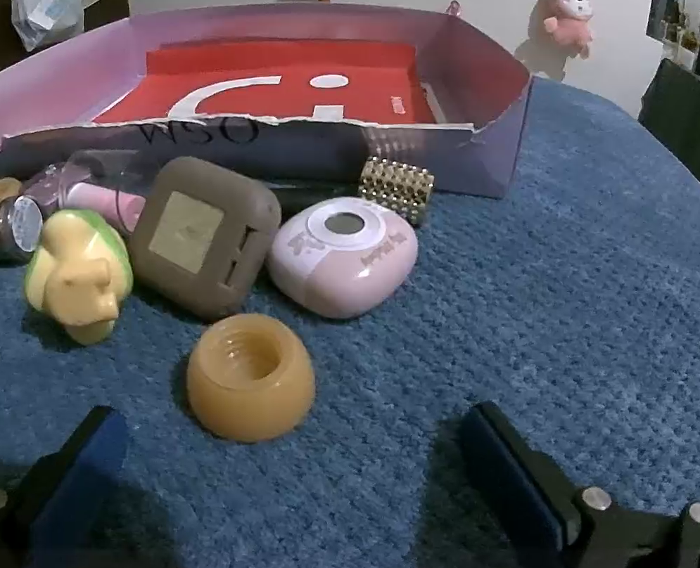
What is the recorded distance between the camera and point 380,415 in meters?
0.119

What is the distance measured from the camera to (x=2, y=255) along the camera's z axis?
5.77 inches

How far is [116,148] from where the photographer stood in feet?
0.625

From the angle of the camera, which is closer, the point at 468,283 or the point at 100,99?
the point at 468,283

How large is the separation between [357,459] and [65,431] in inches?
3.42

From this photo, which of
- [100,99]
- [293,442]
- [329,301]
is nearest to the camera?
[293,442]

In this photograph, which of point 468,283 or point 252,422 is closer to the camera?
point 252,422

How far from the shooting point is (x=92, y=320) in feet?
0.377

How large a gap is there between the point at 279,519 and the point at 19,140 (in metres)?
0.233

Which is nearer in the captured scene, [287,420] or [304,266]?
[287,420]

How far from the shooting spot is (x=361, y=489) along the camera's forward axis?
0.337 feet

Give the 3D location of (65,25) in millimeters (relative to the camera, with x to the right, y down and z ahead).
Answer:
(-648, -626, 718)

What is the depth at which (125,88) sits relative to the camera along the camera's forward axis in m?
0.340

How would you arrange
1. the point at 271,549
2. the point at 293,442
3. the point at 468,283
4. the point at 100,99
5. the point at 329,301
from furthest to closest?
the point at 100,99
the point at 468,283
the point at 329,301
the point at 293,442
the point at 271,549

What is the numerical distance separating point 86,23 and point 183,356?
4.366 feet

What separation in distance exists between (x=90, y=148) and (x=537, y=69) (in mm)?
1406

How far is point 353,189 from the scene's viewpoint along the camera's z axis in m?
0.208

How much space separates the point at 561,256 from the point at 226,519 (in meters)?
0.171

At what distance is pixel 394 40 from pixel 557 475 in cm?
37.5

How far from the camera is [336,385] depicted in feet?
0.414

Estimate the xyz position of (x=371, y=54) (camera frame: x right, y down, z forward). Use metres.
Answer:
(0.025, -0.208, 0.354)

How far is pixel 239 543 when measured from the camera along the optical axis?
8.9cm

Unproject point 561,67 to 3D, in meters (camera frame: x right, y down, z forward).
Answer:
(0.720, -0.702, 1.169)
